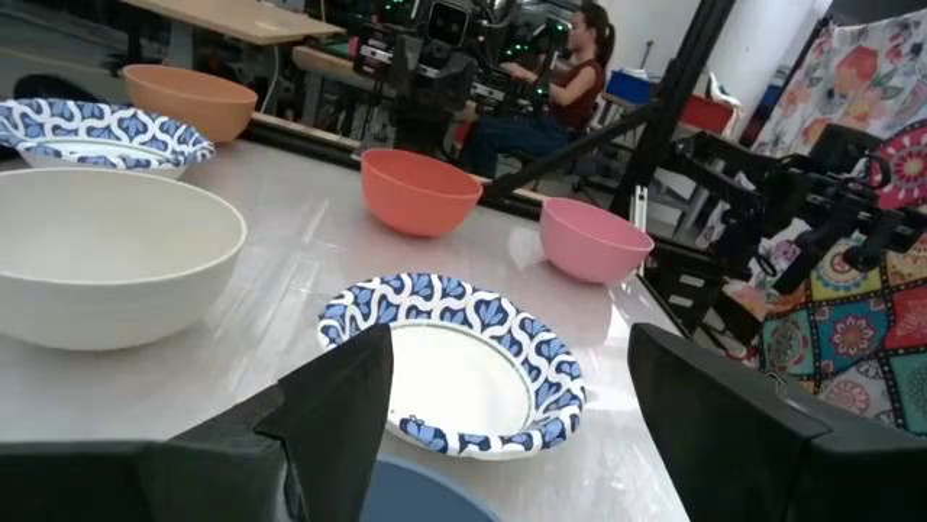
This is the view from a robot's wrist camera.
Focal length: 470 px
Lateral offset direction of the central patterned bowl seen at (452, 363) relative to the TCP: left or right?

left

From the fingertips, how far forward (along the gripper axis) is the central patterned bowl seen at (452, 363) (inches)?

8.0 in

